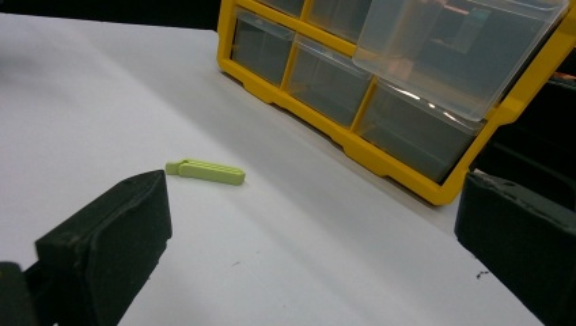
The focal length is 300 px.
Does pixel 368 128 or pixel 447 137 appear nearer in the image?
pixel 447 137

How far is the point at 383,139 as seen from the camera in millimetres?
346

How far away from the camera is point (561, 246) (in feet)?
0.204

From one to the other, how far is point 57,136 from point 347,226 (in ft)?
0.858

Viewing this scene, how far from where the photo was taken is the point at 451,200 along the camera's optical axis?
12.06 inches

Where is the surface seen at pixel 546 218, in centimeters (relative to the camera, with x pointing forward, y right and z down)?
(6.5, 5.7, 1.2)

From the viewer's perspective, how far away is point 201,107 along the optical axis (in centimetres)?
36.3

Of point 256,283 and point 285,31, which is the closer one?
point 256,283

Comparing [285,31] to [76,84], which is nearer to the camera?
[76,84]

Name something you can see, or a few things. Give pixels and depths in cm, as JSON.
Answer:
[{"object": "green stick", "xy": [205, 171], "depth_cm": 25.4}]

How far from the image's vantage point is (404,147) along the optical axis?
13.18 inches

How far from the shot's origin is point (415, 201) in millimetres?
328

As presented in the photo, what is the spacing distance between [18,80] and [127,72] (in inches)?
4.40

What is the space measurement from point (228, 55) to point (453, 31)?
1.070ft

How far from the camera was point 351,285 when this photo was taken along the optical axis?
0.211 metres

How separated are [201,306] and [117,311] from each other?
0.394 ft

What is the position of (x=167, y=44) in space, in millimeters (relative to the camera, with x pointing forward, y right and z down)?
(521, -212, -210)

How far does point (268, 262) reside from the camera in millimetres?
207
